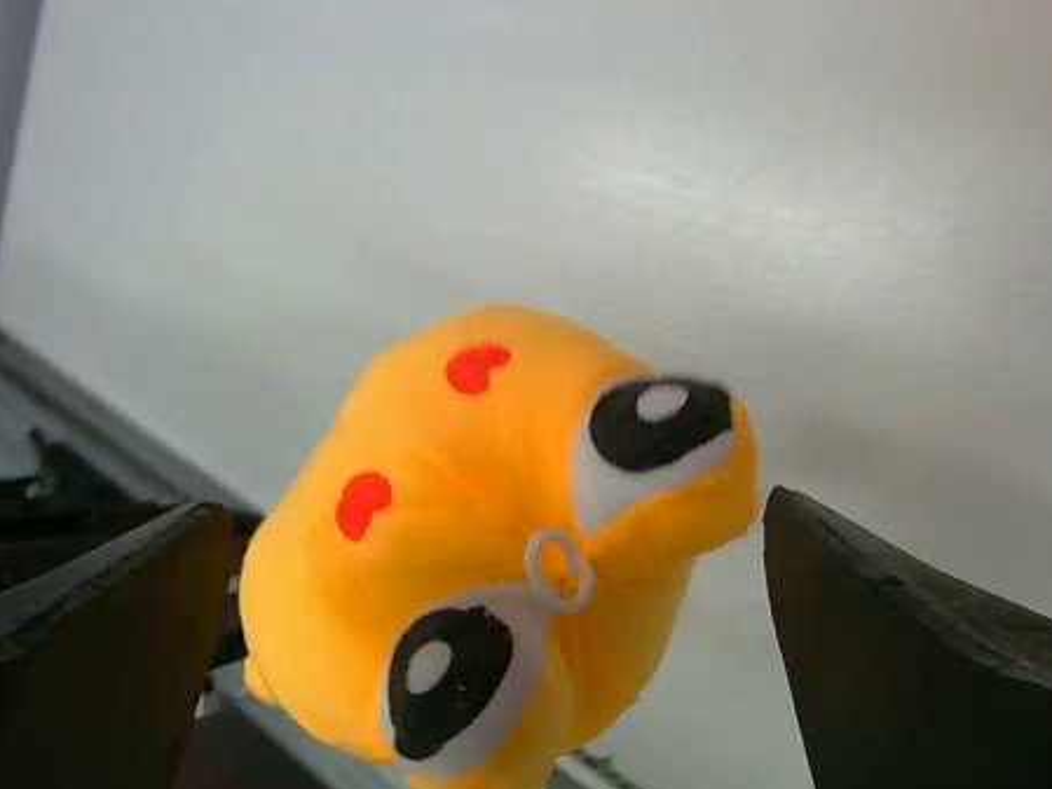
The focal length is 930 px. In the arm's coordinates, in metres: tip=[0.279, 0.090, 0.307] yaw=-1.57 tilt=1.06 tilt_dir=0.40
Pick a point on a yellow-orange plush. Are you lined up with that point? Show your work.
Yellow-orange plush: at (467, 572)
Spot straight below the gripper: (564, 510)
Offset right in the image: about -0.016 m
Offset up in the image: about -0.011 m
Image right, in the arm's axes = (cos(yaw), sin(yaw)) = (cos(-1.57), sin(-1.57)) = (0.001, -1.000)
Image up, in the arm's axes = (-sin(yaw), cos(yaw)) = (1.000, 0.001)
Move = offset right * image right + offset up * image up = -0.016 * (0.001, -1.000) + (-0.011) * (1.000, 0.001) = (-0.011, 0.016) m
Goal = tip + move = (0.279, 0.090) + (-0.011, 0.016) = (0.268, 0.106) m
Distance to move = sqrt((-0.011)^2 + 0.016^2) = 0.019 m
Lined up (within 0.02 m)? 0.019 < 0.02, so yes
